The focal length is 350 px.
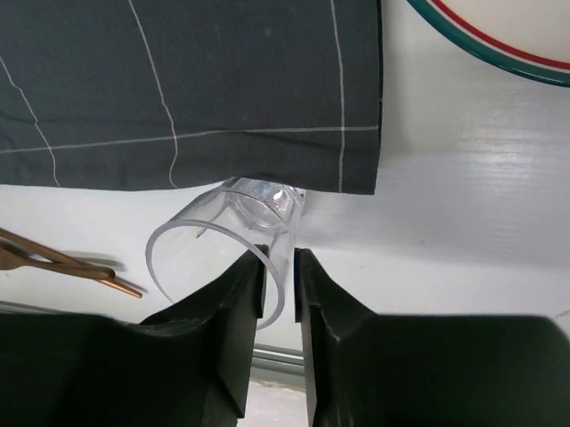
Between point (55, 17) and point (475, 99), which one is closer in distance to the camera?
point (475, 99)

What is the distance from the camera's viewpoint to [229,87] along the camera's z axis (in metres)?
0.17

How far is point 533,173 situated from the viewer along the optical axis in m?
0.15

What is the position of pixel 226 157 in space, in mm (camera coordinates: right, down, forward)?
(-36, -29, 188)

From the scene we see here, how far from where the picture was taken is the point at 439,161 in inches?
6.38

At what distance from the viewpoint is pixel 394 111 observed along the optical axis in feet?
0.51

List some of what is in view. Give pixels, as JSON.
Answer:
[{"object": "clear plastic cup", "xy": [213, 236]}]

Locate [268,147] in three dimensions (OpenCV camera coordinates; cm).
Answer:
(-1.2, -3.2, 17.7)

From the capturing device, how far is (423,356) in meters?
0.03

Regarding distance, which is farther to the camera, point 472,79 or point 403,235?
point 403,235

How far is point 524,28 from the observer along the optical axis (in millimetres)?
117

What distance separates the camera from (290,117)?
0.540ft

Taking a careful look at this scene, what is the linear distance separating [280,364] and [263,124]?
0.716 ft

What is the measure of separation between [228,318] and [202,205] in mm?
68

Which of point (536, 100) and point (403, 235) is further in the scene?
point (403, 235)

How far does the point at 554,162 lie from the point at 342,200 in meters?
0.10

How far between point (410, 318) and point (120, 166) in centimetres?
21.9

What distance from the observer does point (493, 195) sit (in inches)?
6.47
